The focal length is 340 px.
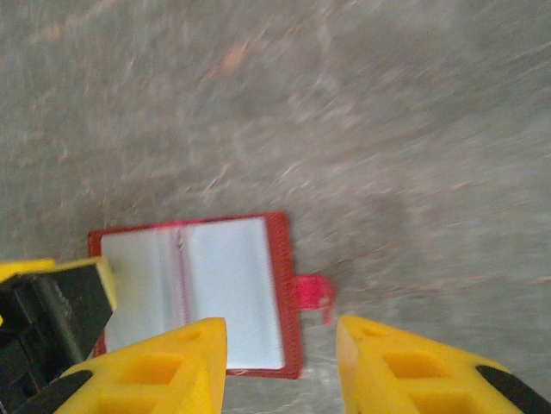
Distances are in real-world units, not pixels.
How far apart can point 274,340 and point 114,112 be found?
0.200 meters

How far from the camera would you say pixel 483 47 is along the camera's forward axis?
0.595 feet

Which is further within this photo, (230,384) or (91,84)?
(91,84)

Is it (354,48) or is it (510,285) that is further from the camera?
(354,48)

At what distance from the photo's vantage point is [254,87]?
220 millimetres

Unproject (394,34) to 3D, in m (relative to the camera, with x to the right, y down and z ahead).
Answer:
(0.067, -0.099, 0.194)

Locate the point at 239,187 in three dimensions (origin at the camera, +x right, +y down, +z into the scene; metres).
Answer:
(-0.026, -0.011, 0.223)

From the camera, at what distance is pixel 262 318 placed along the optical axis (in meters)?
0.212

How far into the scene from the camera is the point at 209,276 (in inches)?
8.81

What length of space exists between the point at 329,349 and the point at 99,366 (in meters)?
0.167

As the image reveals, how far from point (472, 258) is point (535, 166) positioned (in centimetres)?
5.7

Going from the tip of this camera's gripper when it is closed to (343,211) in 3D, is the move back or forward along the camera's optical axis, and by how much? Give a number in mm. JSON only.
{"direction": "forward", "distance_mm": 111}

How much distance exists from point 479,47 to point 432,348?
0.178 meters

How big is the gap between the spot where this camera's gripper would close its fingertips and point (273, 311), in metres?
0.122

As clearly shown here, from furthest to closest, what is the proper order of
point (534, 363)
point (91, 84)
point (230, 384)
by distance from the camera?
point (91, 84) → point (230, 384) → point (534, 363)

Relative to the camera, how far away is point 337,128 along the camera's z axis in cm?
20.5

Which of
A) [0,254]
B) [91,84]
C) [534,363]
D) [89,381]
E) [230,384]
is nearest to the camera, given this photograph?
[89,381]

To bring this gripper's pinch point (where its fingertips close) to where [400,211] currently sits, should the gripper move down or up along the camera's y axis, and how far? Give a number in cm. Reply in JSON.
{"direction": "up", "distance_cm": 3.1}

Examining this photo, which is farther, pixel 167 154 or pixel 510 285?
pixel 167 154

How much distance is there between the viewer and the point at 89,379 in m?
0.062

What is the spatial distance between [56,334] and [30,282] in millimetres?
33

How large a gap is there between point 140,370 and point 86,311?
15.3 cm

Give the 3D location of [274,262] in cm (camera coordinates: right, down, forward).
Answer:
(-0.3, 3.7, 21.2)

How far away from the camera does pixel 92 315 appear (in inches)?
7.91

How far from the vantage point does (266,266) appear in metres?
0.211

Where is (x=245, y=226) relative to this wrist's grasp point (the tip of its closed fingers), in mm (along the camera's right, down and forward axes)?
(-22, -21, 122)

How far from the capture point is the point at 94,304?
0.667 feet
